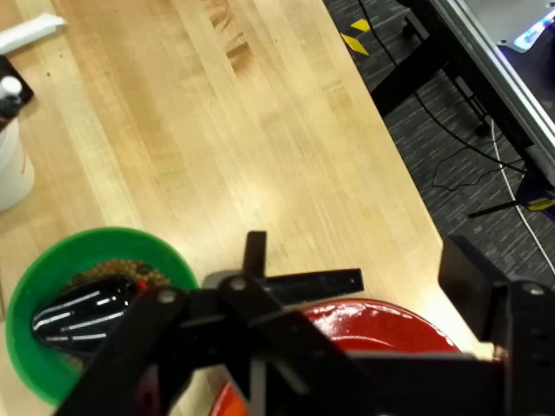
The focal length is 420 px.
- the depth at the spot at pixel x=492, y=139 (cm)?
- 175.0cm.
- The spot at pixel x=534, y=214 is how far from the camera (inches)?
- 67.7in.
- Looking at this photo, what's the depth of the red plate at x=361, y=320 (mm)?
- 360mm.
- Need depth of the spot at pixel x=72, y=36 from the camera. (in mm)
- 375mm.
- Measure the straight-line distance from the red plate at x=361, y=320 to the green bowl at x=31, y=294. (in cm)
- 25.2cm.
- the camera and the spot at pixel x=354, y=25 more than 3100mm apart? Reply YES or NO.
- NO.
